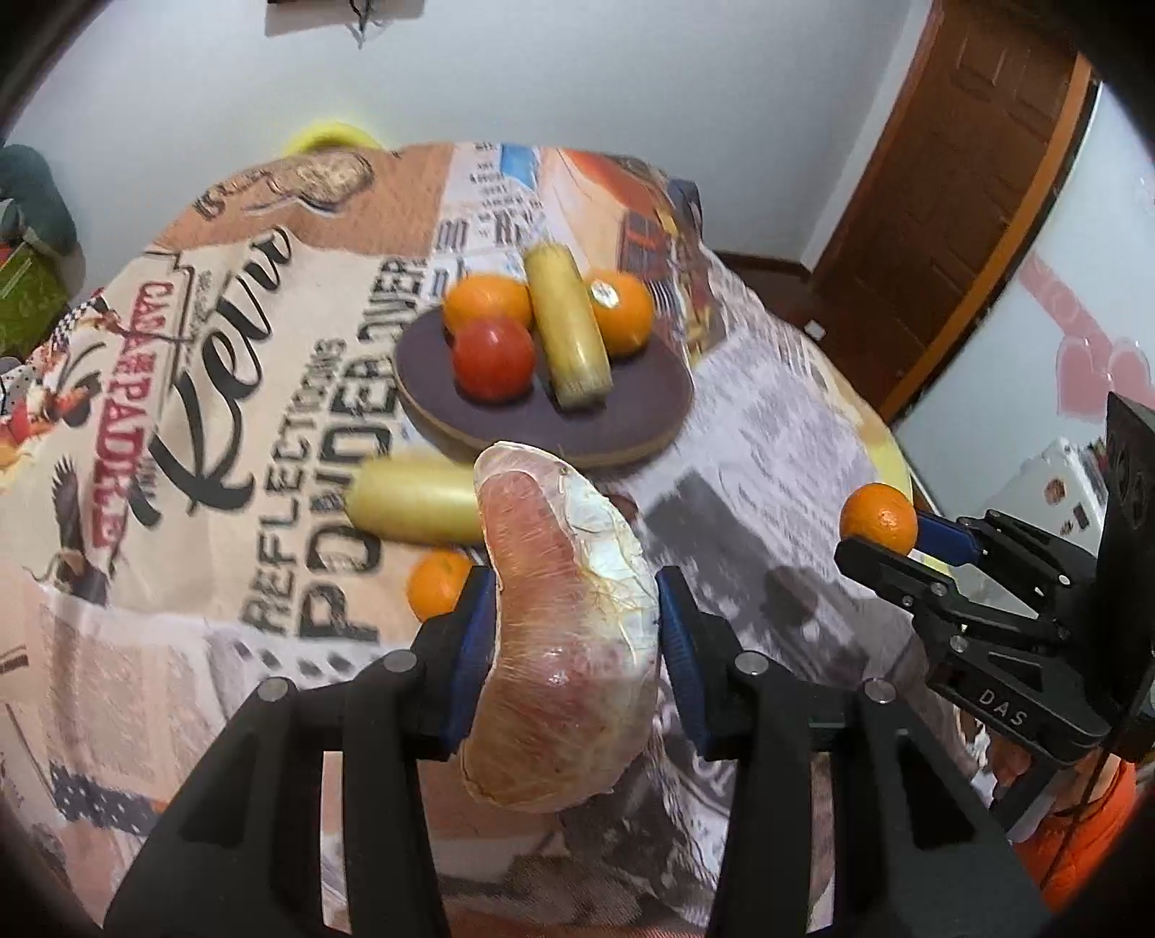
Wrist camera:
The camera is separated from the small orange mandarin located at (875, 512) by 14.8 centimeters.
The real width of the small dark red fruit is roughly 4.5 centimeters.
The distance between the camera and the peeled pomelo segment comes out to 9.2 centimeters.
The actual distance between the small dark red fruit located at (491, 350) and the small orange mandarin located at (875, 512) is close to 20.1 centimeters.
